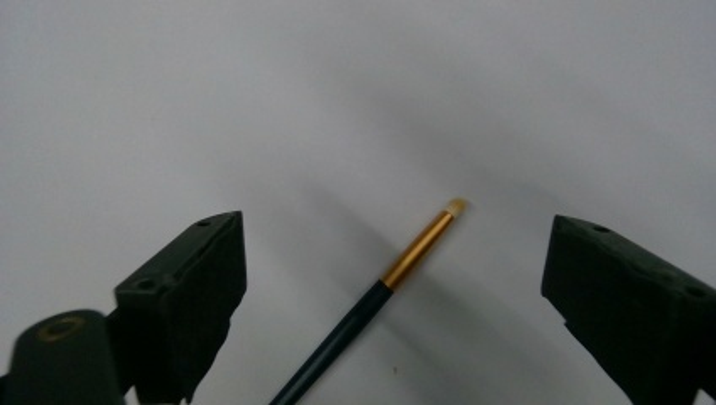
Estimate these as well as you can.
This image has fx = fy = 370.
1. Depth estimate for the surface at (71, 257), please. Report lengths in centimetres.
14.9cm
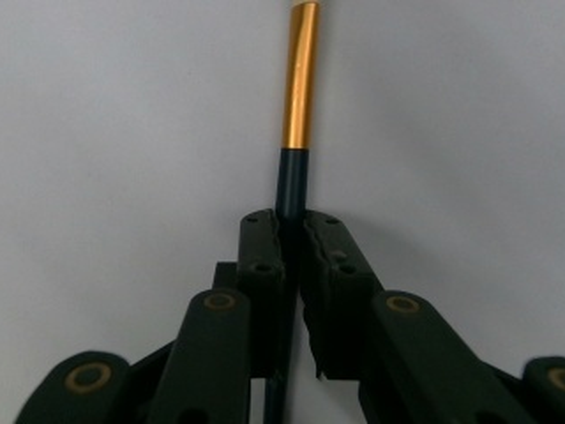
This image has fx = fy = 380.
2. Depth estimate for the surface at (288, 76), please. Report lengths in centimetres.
9.8cm
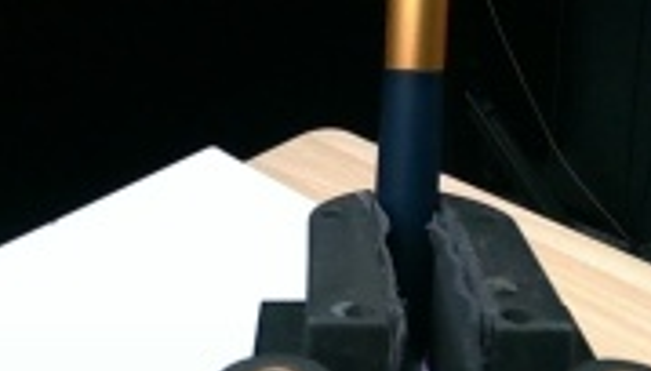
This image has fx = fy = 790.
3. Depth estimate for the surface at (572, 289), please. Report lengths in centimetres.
41.7cm
